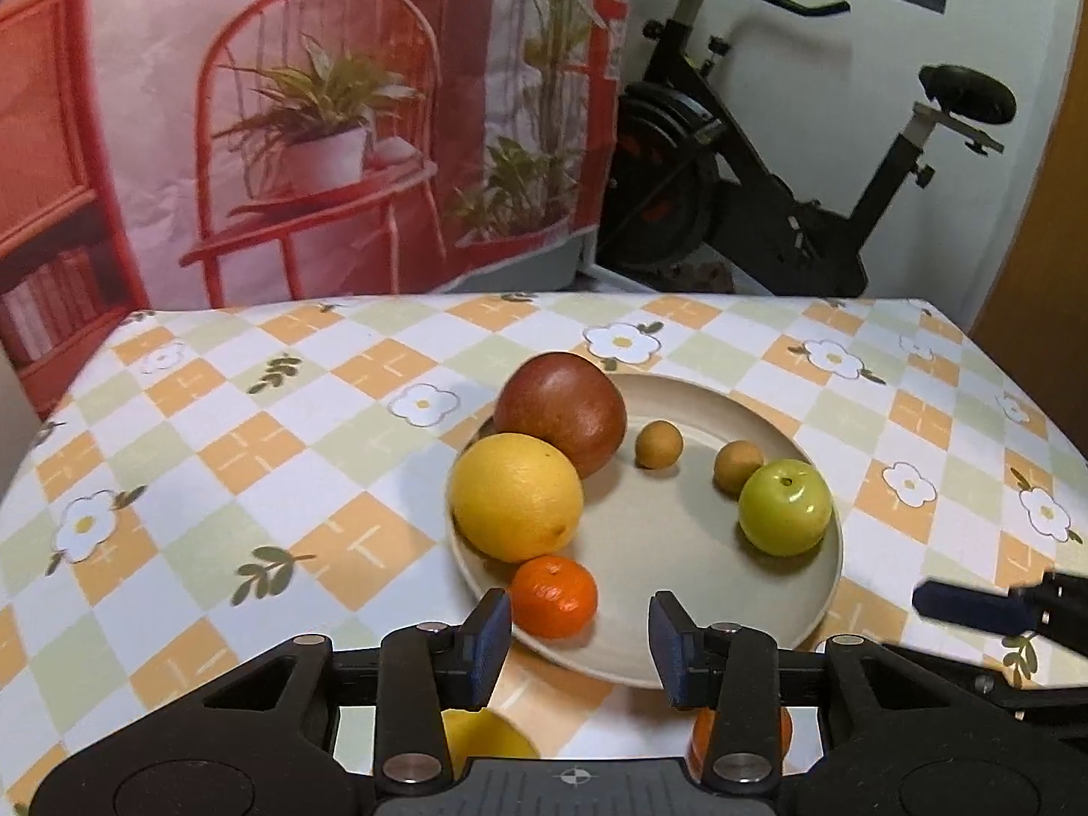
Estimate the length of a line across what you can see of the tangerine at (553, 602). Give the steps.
Physical size: about 3.6 cm
Edge pixels: (549, 554), (557, 641)
Size in the image = sqrt((557 - 549)^2 + (641 - 554)^2) = 87 px
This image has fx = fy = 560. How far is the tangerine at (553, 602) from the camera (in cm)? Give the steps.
Depth = focal length * physical size / size in the image = 560 * 3.6 / 87 = 23.2 cm
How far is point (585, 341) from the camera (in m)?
0.406
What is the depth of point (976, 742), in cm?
5.2
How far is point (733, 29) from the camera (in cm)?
109.0
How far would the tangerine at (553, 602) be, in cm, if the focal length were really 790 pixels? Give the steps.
Depth = focal length * physical size / size in the image = 790 * 3.6 / 87 = 32.7 cm
